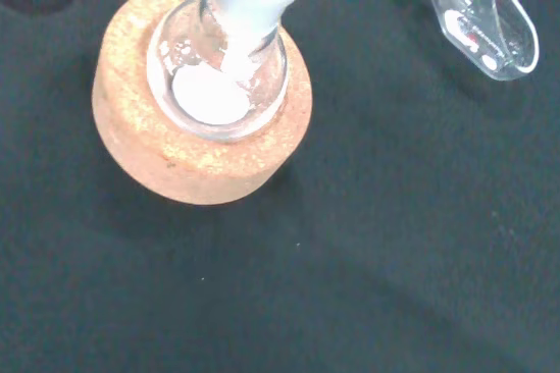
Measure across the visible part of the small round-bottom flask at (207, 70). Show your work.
Real span ≈ 4.8 cm
Endpoints: (147, 70), (287, 70)
Apparent span = 287 - 147 = 140 px
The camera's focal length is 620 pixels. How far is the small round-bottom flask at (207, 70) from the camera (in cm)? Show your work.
Depth = focal length · real span / apparent span = 620 · 4.8 / 140 = 21.3 cm
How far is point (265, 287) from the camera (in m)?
0.24
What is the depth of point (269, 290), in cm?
24.3
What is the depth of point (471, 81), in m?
0.32
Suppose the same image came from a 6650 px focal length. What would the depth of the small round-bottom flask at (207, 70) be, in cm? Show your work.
Depth = focal length · real span / apparent span = 6650 · 4.8 / 140 = 228.0 cm
